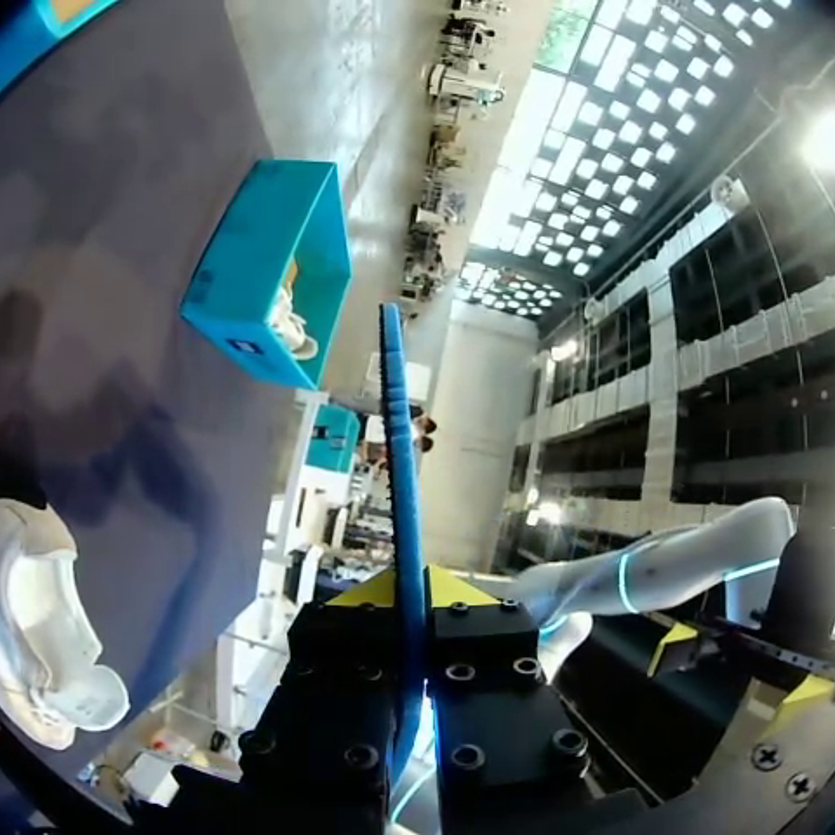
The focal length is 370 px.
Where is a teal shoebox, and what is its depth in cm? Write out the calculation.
Position in the image: (334, 442)
Opposite edges: (327, 468), (342, 407)
Size in pixels = √((342 - 327)² + (468 - 407)²) = 63 px
Actual size ≈ 28.4 cm
Distance = focal length × actual size / size in pixels = 370 × 28.4 / 63 = 166.8 cm
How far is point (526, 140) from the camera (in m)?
5.128
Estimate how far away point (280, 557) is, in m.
1.494
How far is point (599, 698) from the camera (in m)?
4.002
